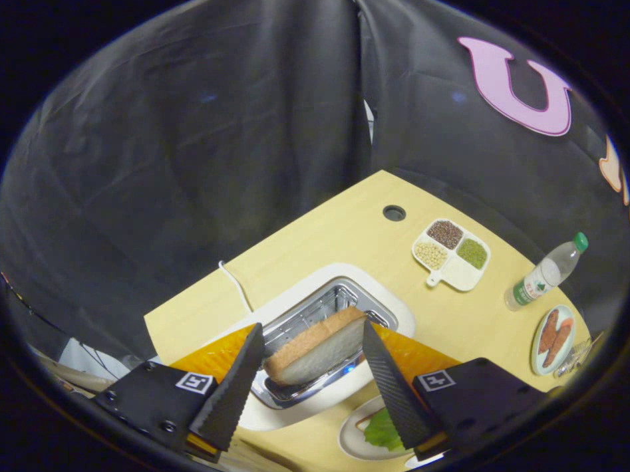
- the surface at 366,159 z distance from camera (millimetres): 676
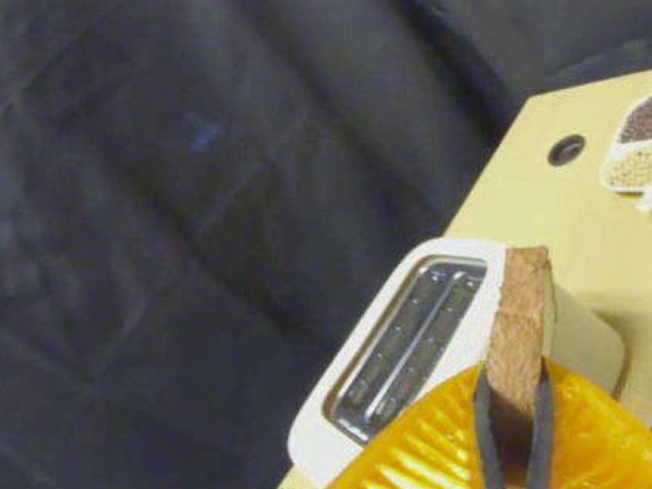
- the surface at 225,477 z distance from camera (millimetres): 869
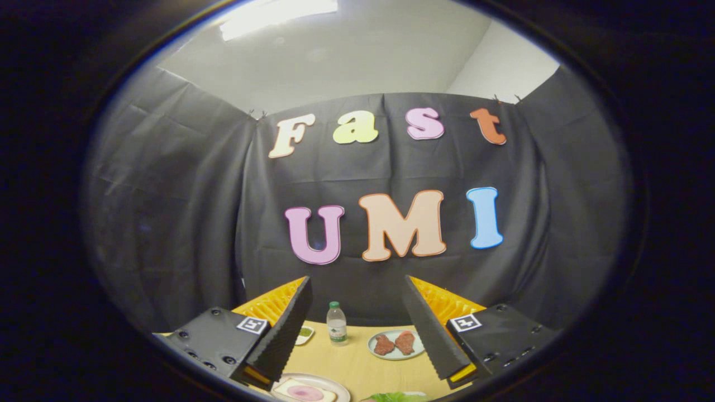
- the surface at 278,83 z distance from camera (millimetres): 1324
